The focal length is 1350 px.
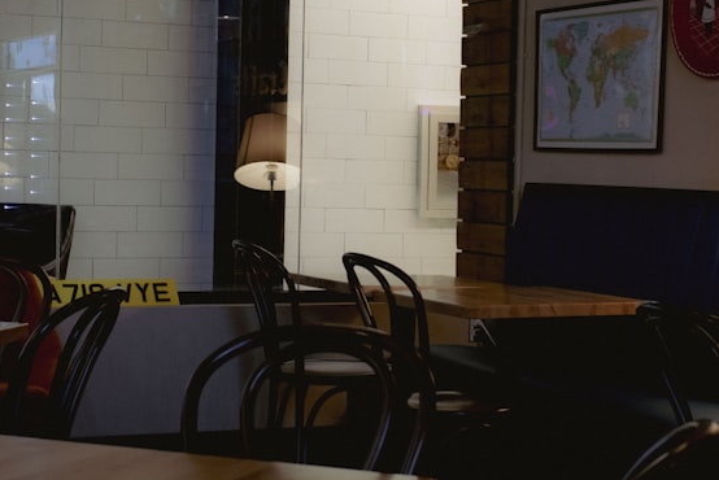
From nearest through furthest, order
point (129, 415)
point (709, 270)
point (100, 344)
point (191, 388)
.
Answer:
point (191, 388)
point (100, 344)
point (709, 270)
point (129, 415)

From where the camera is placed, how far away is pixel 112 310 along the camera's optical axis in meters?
3.06

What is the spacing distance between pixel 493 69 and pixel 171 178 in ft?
4.88

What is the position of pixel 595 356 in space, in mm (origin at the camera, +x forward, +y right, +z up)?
(5067, 875, -432)

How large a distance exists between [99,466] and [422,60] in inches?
178

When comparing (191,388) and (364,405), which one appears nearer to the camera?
(191,388)

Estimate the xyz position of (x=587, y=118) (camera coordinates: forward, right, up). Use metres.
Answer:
(5.35, 0.90, 0.48)

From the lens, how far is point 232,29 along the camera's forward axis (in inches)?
233

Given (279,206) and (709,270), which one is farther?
(279,206)

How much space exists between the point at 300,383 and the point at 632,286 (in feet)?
8.40

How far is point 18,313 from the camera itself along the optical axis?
14.2ft

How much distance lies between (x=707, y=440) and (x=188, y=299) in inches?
179

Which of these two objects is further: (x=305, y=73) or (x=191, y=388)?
(x=305, y=73)

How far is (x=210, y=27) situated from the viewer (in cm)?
591

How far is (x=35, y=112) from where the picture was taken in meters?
5.62

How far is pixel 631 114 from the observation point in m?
5.10

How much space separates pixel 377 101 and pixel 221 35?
0.77m

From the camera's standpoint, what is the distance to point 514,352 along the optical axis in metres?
5.37

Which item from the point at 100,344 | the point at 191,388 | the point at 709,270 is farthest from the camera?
the point at 709,270

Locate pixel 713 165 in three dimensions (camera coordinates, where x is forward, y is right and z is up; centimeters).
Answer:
(473, 123, 26)

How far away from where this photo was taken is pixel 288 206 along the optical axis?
6014 millimetres

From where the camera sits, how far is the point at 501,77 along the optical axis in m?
5.87

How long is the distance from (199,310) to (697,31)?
7.59 feet
